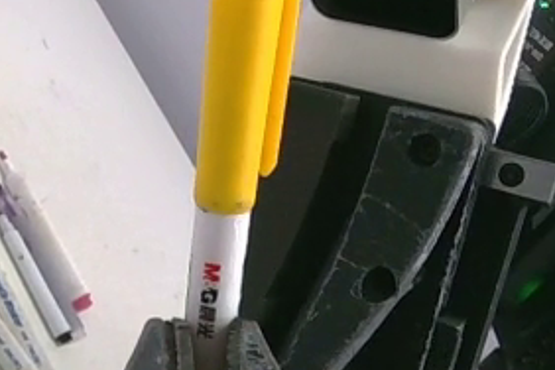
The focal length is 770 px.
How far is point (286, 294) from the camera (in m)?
0.180
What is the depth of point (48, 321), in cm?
42.7
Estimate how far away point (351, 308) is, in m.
0.171
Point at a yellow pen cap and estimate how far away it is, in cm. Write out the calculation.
Position in the image: (254, 6)
Endpoints: (202, 84), (287, 91)
Size in pixels = √((287 − 202)² + (91 − 84)²) = 85 px
Real size ≈ 1.4 cm
Distance from the camera = focal length × real size ÷ size in pixels = 770 × 1.4 ÷ 85 = 12.7 cm
